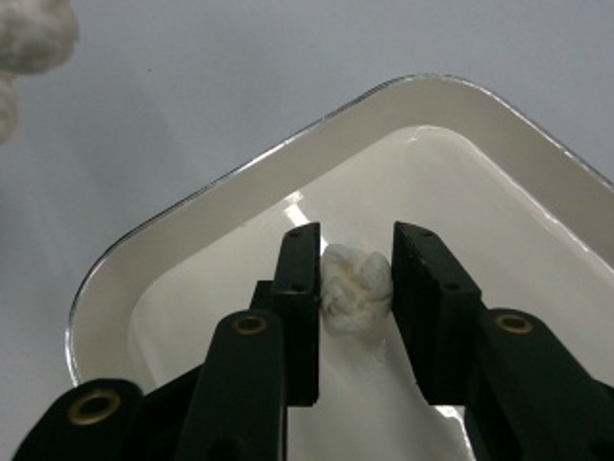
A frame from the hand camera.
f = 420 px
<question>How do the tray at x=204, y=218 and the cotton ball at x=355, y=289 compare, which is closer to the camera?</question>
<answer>cotton ball</answer>
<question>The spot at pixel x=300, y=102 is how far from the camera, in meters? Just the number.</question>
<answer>0.169</answer>
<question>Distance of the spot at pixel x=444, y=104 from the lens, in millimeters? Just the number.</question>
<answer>145</answer>
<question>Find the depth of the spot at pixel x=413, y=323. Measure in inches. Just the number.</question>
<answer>3.2</answer>
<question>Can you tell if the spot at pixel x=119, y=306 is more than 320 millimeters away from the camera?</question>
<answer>nope</answer>
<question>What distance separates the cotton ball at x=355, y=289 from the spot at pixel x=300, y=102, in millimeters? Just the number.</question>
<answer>102</answer>
